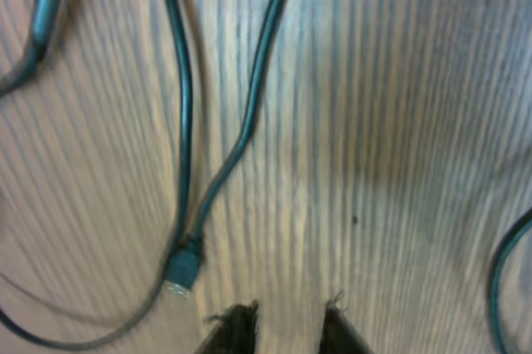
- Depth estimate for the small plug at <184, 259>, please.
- 19 centimeters
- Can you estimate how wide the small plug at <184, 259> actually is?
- 2 centimeters
